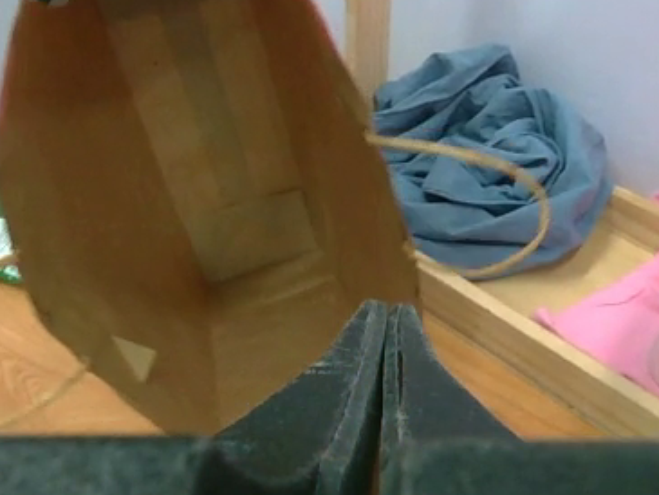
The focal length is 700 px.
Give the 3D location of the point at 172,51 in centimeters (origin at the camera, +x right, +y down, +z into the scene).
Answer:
(-9.7, -12.3, 45.1)

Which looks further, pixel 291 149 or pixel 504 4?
pixel 504 4

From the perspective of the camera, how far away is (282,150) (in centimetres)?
52.4

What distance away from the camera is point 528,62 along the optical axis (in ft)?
2.456

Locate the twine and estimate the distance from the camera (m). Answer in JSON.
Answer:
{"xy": [477, 161], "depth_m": 0.655}

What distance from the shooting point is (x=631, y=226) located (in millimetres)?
692

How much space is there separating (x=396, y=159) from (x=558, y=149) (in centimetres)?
17.0

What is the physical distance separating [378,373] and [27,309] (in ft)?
2.045

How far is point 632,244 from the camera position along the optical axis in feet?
2.272

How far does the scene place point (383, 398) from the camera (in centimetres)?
9.7

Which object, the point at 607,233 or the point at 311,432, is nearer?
the point at 311,432

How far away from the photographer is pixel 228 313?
57.2 centimetres

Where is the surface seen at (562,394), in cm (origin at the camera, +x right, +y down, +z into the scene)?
(18.9, 11.9, 55.4)

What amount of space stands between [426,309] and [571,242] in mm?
147

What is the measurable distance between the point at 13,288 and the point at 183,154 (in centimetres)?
28.0

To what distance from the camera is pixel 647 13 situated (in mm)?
634

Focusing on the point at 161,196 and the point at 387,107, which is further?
the point at 387,107

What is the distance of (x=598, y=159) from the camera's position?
65.8 cm
